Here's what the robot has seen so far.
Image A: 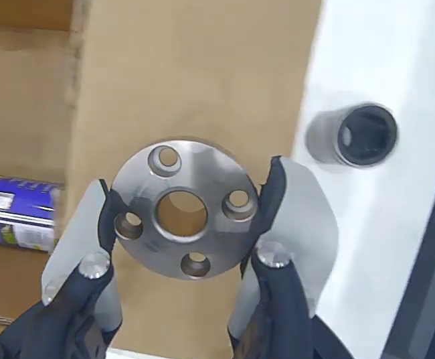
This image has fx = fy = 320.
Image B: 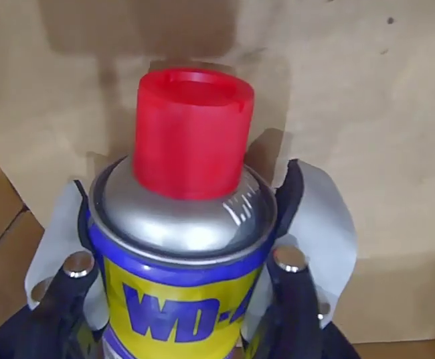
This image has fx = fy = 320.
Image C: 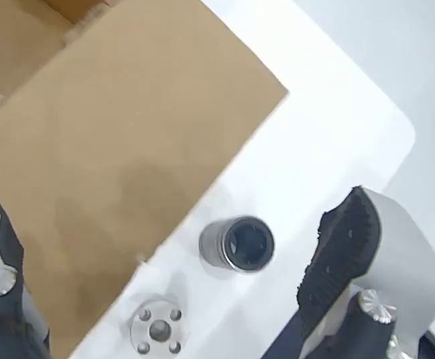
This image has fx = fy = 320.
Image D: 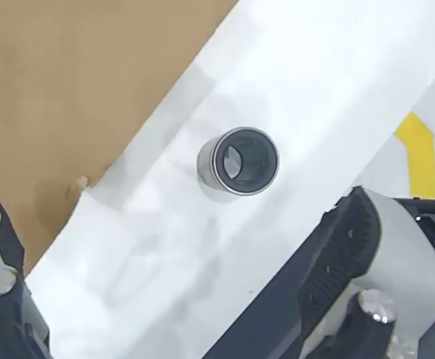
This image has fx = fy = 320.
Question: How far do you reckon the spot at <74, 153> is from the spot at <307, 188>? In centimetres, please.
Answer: 24.5

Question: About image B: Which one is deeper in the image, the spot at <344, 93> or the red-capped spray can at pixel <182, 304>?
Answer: spot at <344, 93>

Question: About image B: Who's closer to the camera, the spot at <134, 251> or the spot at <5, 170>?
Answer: spot at <134, 251>

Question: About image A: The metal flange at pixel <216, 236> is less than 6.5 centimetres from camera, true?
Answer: No

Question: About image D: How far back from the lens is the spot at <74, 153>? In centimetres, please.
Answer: 13.8

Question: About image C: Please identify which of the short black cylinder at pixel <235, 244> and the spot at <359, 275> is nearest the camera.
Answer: spot at <359, 275>

